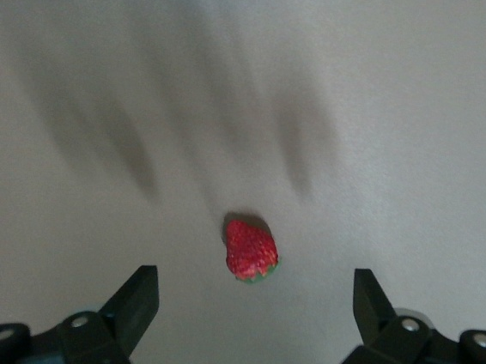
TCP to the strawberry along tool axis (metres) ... 0.03
